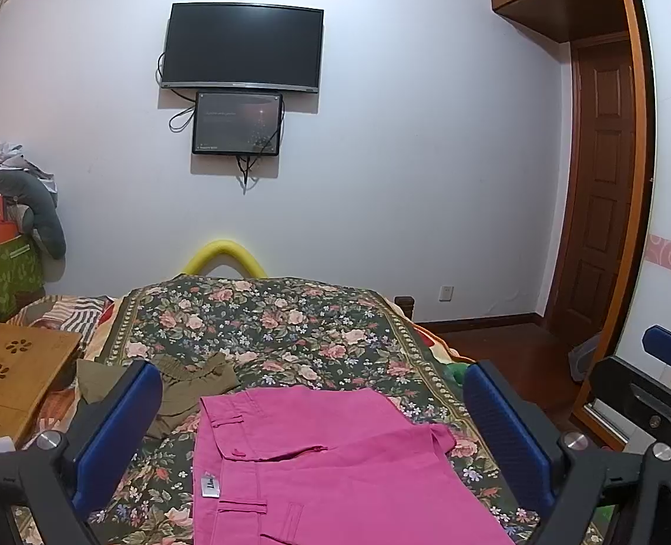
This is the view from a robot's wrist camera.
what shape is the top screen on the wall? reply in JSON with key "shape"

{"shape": "rectangle"}

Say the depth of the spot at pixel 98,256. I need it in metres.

Around 1.53 meters

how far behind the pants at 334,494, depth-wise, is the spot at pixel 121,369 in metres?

Around 0.28 meters

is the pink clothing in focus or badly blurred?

in focus, reasonably sharp

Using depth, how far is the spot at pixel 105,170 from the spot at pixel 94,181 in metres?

Around 0.08 meters

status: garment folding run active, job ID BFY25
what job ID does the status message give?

The job ID is BFY25.

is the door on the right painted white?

No, the door is dark reddish brown.

